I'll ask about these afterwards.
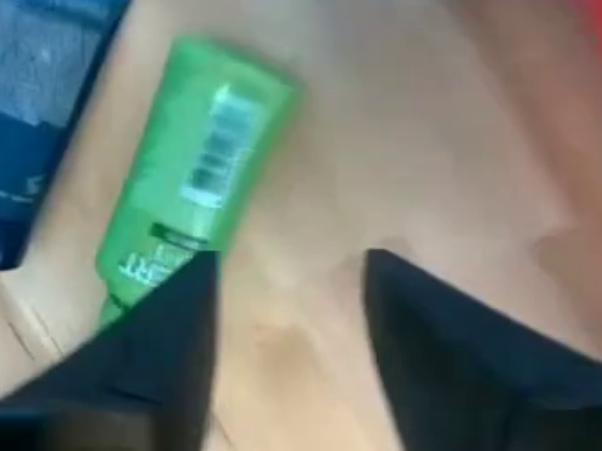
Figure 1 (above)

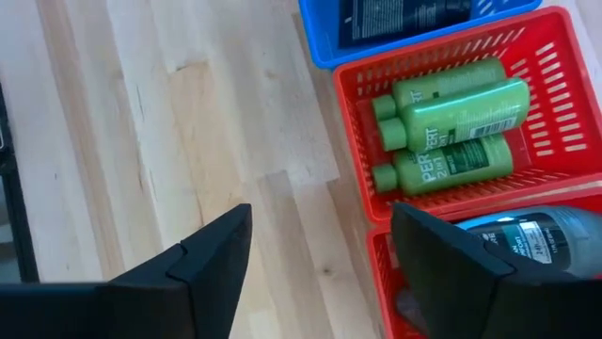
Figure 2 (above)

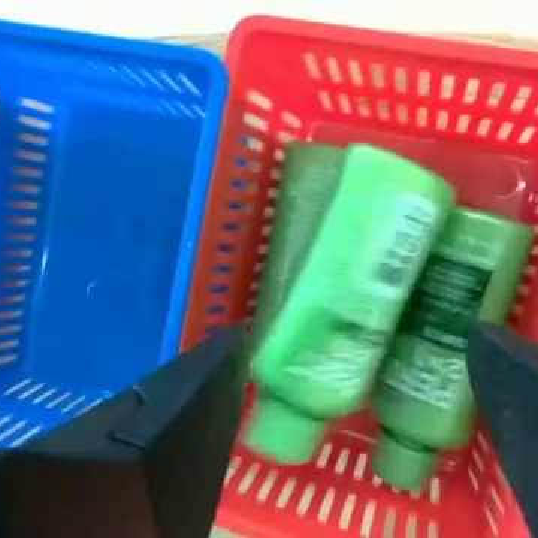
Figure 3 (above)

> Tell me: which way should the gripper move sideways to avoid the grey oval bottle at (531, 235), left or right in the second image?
left
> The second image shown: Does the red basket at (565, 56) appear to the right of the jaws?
yes
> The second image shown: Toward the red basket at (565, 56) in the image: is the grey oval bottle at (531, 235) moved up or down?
up
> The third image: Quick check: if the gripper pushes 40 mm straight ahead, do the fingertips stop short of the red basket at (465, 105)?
yes
